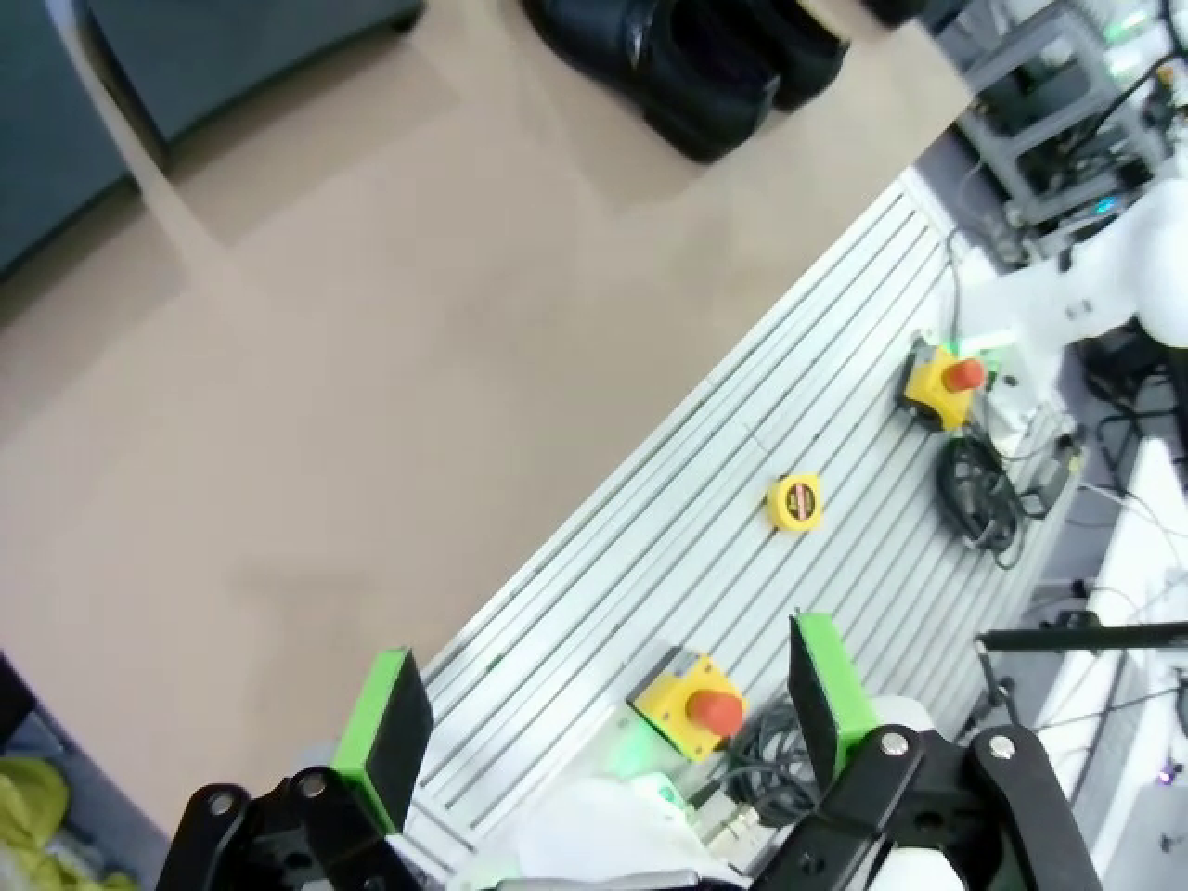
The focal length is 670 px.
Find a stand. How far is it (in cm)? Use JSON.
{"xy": [223, 54], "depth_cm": 33.7}
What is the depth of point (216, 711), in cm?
35.1
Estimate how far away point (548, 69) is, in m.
0.502
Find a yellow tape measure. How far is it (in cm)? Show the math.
Position in the image: (797, 498)
Edge pixels: (794, 474), (794, 531)
Size in pixels = 531 - 474 = 57 px
Physical size ≈ 5.9 cm
Depth = focal length × physical size / size in pixels = 670 × 5.9 / 57 = 69.4 cm
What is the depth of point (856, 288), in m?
0.774
